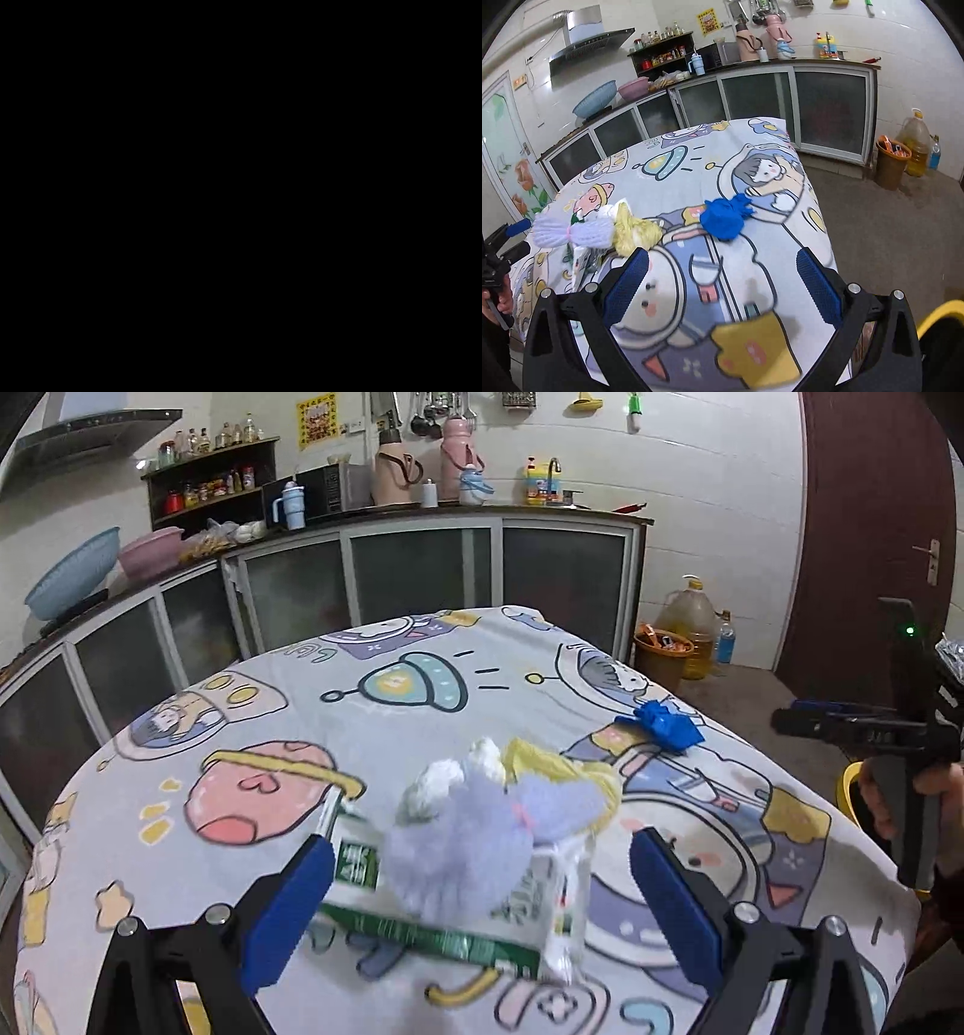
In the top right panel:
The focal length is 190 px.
For this image, determine the depth of the blue glove at (x=723, y=219). I need it in inches.
8.8
For this image, determine the depth of the spot at (x=658, y=82). I need it in inches.
66.6
For this image, determine the depth of the spot at (x=693, y=183). I need it in inches.
13.9
For this image, determine the depth of the spot at (x=801, y=104). I need it in inches.
38.6
For this image, determine the depth of the spot at (x=582, y=148). I need it in inches.
47.3
For this image, determine the depth of the spot at (x=699, y=168). I need it in inches.
15.5
Say the depth of the spot at (x=775, y=240). I need it in inches.
8.4
Along the viewing direction, how far away is the spot at (x=599, y=255) in inches?
9.0
